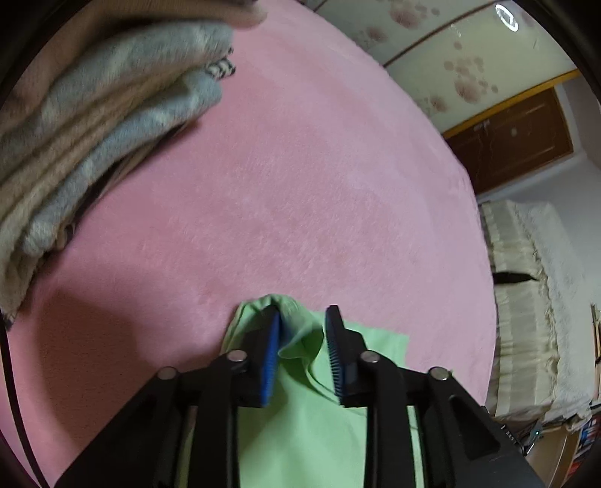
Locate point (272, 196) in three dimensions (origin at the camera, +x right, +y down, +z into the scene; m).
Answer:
(-0.023, -0.049, 0.191)

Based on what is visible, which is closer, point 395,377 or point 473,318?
point 395,377

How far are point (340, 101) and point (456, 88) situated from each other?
1569 mm

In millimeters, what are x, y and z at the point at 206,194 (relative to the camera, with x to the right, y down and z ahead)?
(-69, -45, 159)

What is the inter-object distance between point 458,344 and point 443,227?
0.242 meters

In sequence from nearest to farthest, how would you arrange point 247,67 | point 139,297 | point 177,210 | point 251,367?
1. point 251,367
2. point 139,297
3. point 177,210
4. point 247,67

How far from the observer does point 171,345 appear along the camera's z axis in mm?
116

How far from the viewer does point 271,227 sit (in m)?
0.181

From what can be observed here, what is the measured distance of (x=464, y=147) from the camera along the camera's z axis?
1.765m

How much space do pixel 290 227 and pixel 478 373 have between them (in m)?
0.571

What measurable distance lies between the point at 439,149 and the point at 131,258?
0.999 m

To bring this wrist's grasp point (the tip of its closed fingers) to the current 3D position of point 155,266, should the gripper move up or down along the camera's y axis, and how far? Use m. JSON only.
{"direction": "up", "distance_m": 0.027}

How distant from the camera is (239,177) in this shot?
17.9 cm

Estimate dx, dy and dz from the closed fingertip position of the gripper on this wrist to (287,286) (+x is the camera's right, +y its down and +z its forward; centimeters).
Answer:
(-0.9, -1.0, 4.2)

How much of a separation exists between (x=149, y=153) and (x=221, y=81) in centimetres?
13.7

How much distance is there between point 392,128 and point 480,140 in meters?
2.197

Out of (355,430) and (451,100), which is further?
(451,100)

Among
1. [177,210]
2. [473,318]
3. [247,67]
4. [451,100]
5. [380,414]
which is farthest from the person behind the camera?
[451,100]

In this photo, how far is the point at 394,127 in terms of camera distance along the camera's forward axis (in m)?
0.466

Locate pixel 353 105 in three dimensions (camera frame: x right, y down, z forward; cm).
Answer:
(10.3, -28.3, 36.5)

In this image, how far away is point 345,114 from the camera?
12.91 inches

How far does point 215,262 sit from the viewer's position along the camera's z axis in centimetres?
14.9

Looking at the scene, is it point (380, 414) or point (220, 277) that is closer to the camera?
point (380, 414)

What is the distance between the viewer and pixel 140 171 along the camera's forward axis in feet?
0.438

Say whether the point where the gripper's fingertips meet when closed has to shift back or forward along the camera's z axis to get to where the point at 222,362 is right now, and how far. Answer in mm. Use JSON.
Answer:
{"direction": "back", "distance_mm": 62}

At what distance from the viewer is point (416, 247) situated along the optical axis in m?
0.311

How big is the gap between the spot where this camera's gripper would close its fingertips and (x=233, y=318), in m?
0.043
